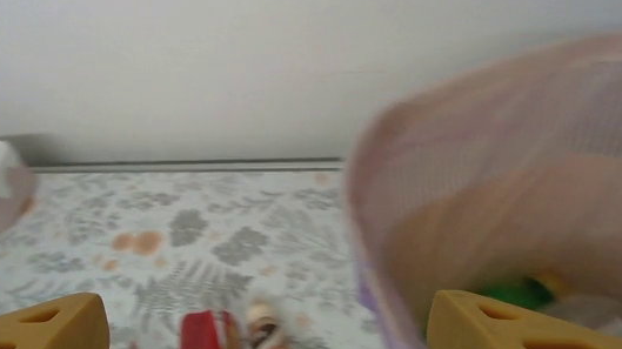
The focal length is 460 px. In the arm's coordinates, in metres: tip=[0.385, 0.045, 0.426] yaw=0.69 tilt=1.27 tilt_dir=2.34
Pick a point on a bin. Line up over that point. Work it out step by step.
Bin: pixel (500, 195)
Where the gripper would land: below the image
Gap right in the image ≈ 0.132 m
Gap up in the image ≈ 0.190 m
Image right, in the arm's axes = (cos(yaw), sin(yaw)) = (cos(0.69), sin(0.69)) = (0.771, 0.637)
Image up, in the arm's axes = (-sin(yaw), cos(yaw)) = (-0.637, 0.771)
Move = gap right × image right + gap up × image up = 0.132 × (0.771, 0.637) + 0.190 × (-0.637, 0.771) = (-0.019, 0.231) m
Target = tip + move = (0.385, 0.045) + (-0.019, 0.231) = (0.366, 0.276) m
Distance to move = √((-0.019)² + 0.231²) = 0.232 m
Lined up already (within 0.02 m)? 0.232 ≥ 0.02, so no
